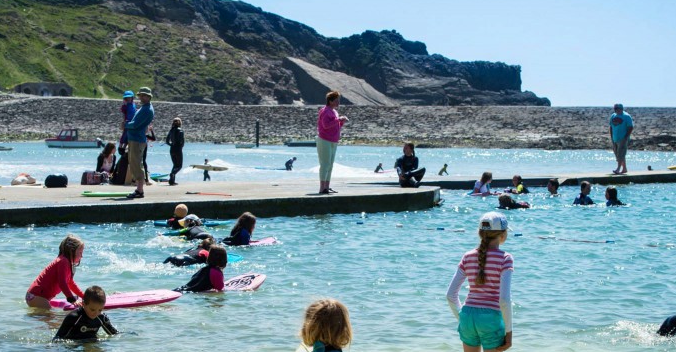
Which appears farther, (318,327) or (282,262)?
(282,262)

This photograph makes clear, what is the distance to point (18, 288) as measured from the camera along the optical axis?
1269 centimetres

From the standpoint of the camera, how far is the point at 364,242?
18.0 m

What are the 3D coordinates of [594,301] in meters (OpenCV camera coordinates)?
(3.17, 1.55, 12.93)

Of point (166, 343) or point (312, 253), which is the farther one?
point (312, 253)

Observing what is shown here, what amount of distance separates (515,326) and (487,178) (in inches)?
638

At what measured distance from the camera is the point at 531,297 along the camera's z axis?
13.2 m

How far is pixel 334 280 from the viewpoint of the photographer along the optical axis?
14171 millimetres

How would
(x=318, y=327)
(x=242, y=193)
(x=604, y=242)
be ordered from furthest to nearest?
(x=242, y=193) → (x=604, y=242) → (x=318, y=327)

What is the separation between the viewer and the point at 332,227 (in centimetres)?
1986

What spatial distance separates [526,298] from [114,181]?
14.1m

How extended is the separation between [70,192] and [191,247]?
22.3 ft

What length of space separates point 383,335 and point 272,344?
1.24 m

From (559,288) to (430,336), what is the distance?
376 cm

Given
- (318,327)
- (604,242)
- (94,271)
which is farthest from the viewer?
(604,242)

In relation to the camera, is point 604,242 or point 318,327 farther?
point 604,242

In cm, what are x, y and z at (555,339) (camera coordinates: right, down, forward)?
(223, 168, 1071)

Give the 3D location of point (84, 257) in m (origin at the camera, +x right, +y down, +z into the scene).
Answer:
(-3.75, 1.21, 15.36)

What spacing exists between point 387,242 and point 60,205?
581cm

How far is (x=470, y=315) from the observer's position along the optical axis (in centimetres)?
798

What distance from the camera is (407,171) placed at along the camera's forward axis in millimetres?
26058

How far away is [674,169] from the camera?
3462 centimetres

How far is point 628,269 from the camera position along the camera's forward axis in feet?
51.4
